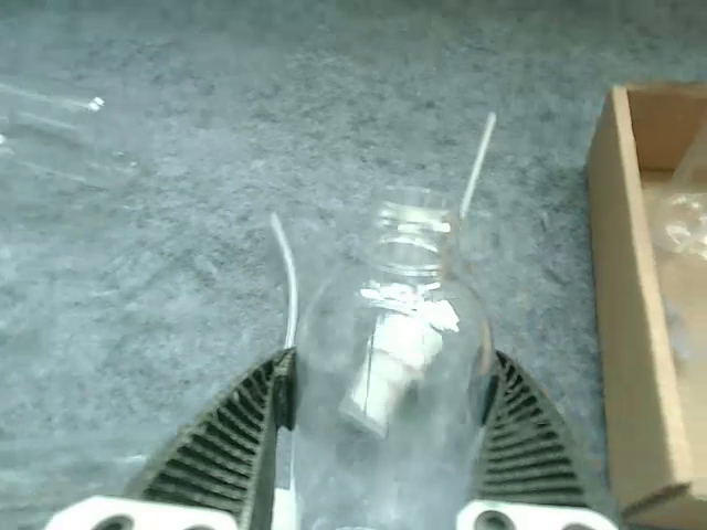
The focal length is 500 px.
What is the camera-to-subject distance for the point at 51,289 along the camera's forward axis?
208 mm

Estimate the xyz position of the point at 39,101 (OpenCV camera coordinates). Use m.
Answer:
(-0.182, -0.092, 0.278)

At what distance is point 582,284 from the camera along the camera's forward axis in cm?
20.0

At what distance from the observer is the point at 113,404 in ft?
0.591

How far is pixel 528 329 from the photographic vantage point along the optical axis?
0.190 m

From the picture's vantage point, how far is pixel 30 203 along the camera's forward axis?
0.773 feet

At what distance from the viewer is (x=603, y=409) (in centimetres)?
17.2

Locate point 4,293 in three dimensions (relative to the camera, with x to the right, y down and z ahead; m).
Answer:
(-0.151, 0.012, 0.208)

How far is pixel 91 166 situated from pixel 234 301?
0.375ft

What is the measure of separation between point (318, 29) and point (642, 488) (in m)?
0.285

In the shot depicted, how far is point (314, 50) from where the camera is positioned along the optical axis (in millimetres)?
293

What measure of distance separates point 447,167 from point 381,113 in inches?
1.99

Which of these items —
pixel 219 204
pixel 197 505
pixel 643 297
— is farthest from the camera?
pixel 219 204

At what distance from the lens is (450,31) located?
0.298m

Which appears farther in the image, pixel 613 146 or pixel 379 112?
pixel 379 112

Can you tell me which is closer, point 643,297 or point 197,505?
point 197,505

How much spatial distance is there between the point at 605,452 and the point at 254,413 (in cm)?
12.4

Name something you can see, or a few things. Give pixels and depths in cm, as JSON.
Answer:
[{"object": "held bottle", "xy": [387, 320], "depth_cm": 9.6}]
